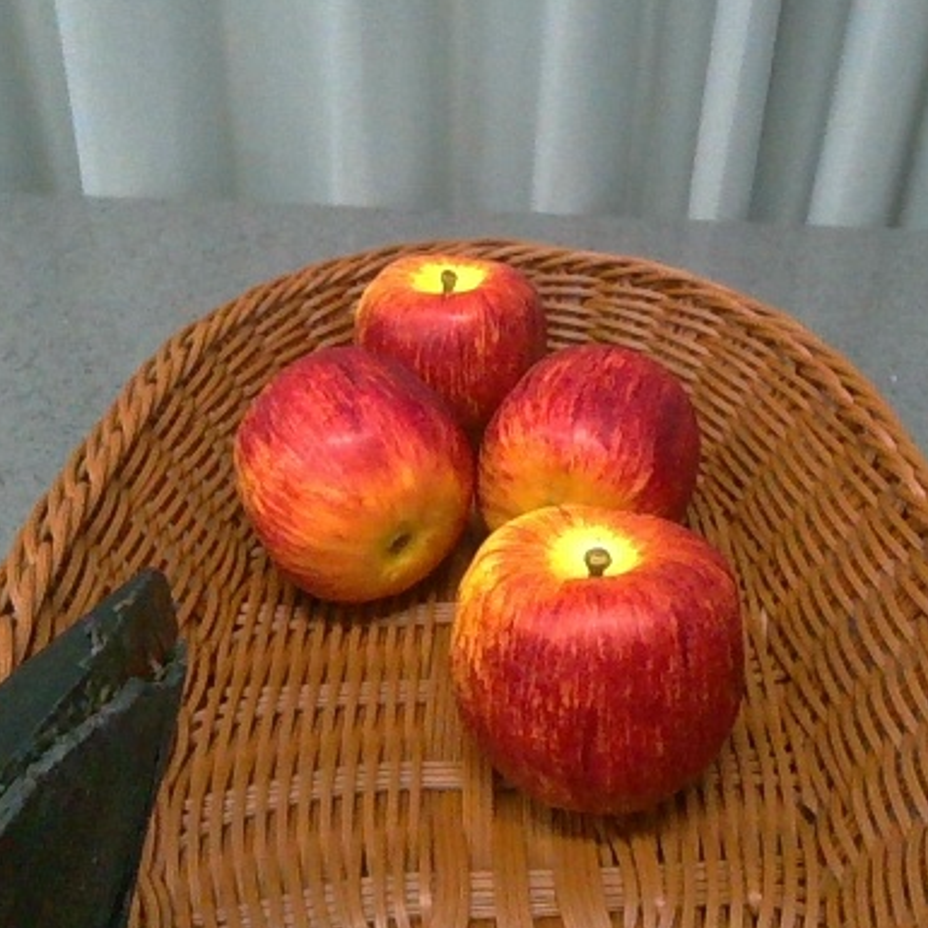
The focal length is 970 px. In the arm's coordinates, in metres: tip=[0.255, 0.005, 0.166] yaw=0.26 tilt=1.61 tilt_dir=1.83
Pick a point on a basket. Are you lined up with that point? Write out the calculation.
Basket: at (329, 806)
Spot straight below the gripper: below the picture
Gap right in the picture ≈ -0.041 m
Gap up in the picture ≈ 0.078 m
Picture right, in the arm's axes = (cos(yaw), sin(yaw)) = (cos(0.26), sin(0.26)) = (0.966, 0.257)
Picture up, in the arm's axes = (-sin(yaw), cos(yaw)) = (-0.257, 0.966)
Move = gap right * picture right + gap up * picture up = -0.041 * (0.966, 0.257) + 0.078 * (-0.257, 0.966) = (-0.060, 0.065) m
Target = tip + move = (0.255, 0.005) + (-0.060, 0.065) = (0.195, 0.070) m
Length of the move = sqrt((-0.060)^2 + 0.065^2) = 0.088 m
Lined up (within 0.02 m)? 0.088 >= 0.02, so no
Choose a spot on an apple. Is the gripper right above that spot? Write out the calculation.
Apple: at (350, 456)
Spot straight below the gripper: below the picture
Gap right in the picture ≈ -0.042 m
Gap up in the picture ≈ 0.142 m
Picture right, in the arm's axes = (cos(yaw), sin(yaw)) = (cos(0.26), sin(0.26)) = (0.966, 0.257)
Picture up, in the arm's axes = (-sin(yaw), cos(yaw)) = (-0.257, 0.966)
Move = gap right * picture right + gap up * picture up = -0.042 * (0.966, 0.257) + 0.142 * (-0.257, 0.966) = (-0.077, 0.126) m
Target = tip + move = (0.255, 0.005) + (-0.077, 0.126) = (0.178, 0.131) m
Length of the move = sqrt((-0.077)^2 + 0.126^2) = 0.148 m
Lined up (within 0.02 m)? 0.148 >= 0.02, so no
